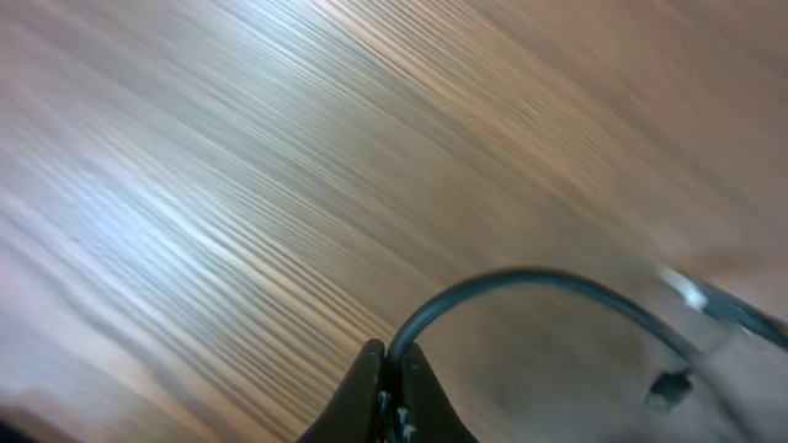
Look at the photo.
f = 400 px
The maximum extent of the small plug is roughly 3.1 cm.
